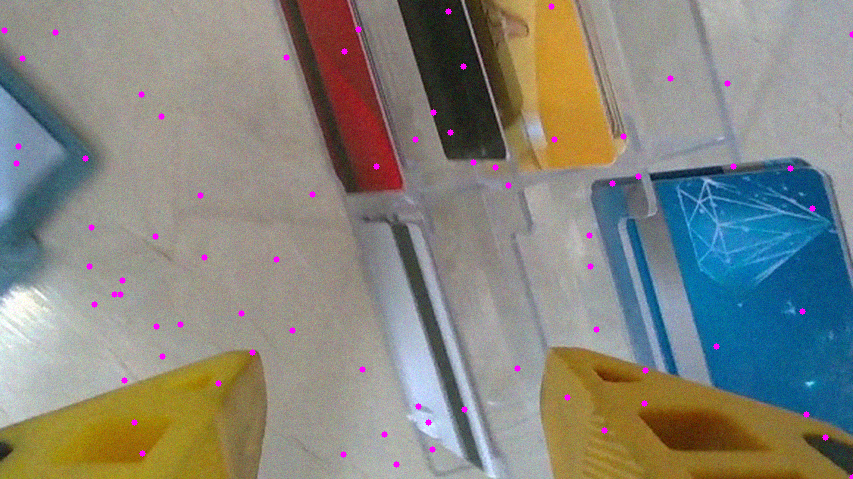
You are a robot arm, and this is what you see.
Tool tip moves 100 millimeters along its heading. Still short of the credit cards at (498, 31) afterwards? no
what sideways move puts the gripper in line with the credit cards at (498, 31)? 25 millimeters to the right
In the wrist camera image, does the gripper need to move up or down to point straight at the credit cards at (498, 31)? up
